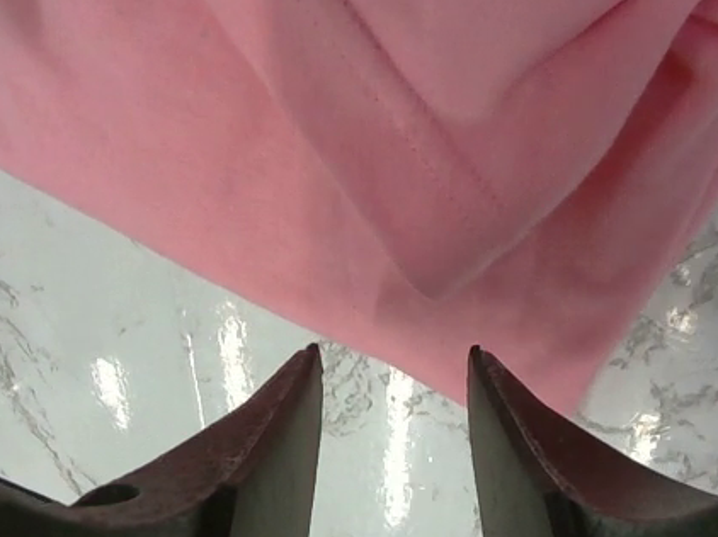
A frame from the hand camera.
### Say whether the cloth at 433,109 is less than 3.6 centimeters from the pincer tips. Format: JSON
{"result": false}

